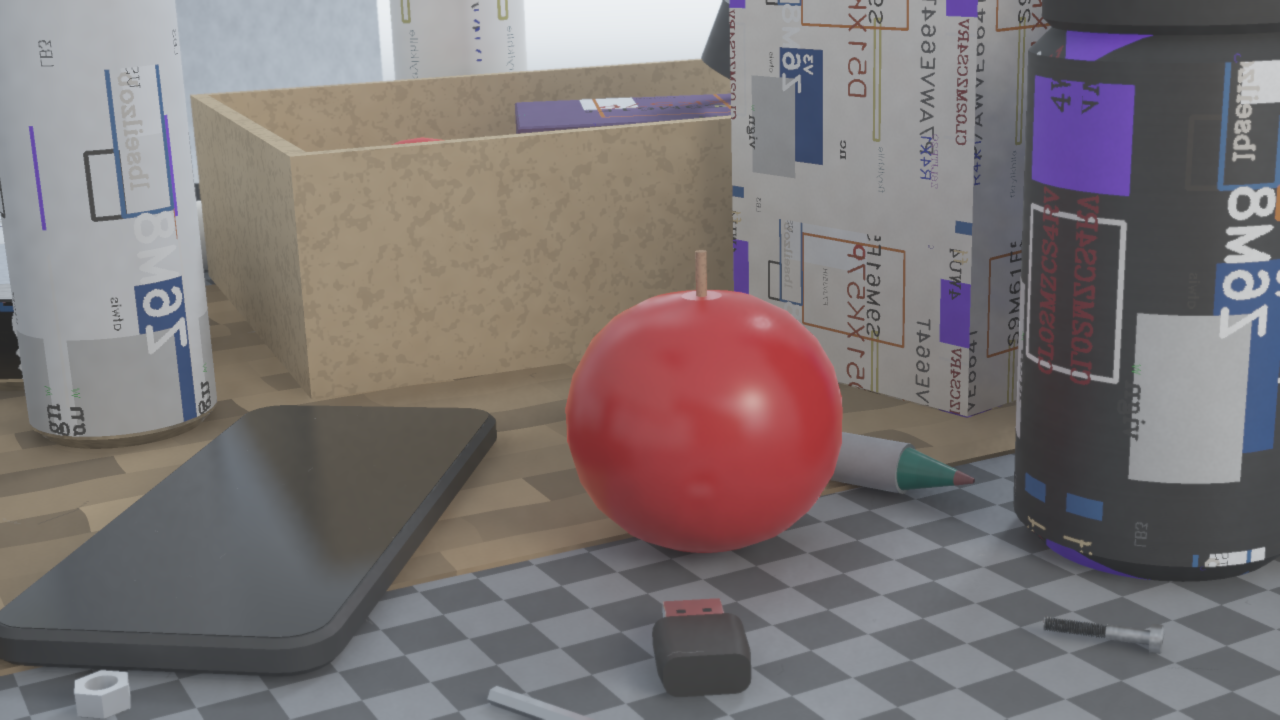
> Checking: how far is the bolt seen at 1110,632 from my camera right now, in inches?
12.6
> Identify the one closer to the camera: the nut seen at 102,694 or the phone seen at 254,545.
nut
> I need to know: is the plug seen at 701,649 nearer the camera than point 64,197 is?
yes
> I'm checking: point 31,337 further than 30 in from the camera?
no
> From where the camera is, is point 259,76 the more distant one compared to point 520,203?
yes
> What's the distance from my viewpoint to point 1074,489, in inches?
13.8
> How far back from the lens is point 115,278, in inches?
17.5
